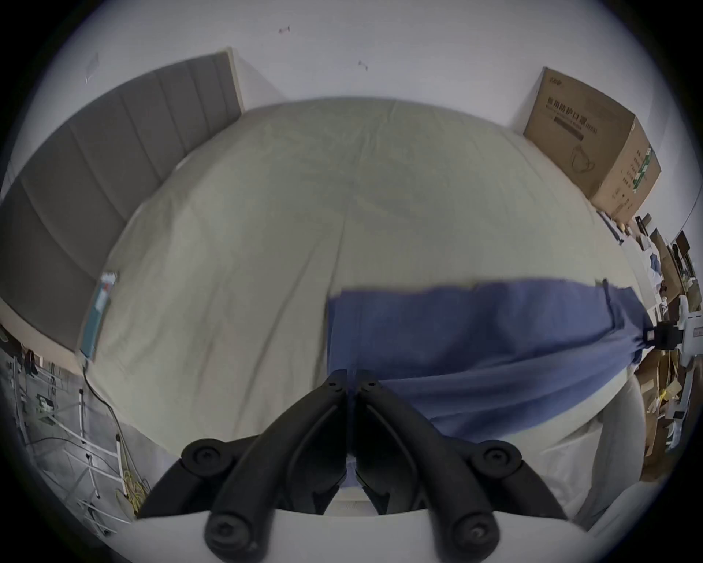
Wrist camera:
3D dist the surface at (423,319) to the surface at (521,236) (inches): 9.3
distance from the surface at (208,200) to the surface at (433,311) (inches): 15.0
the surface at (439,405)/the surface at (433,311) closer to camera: surface at (439,405)
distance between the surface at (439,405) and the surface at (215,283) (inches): 9.7
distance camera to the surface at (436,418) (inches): 5.1
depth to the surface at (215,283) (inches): 7.9
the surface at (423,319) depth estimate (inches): 7.1
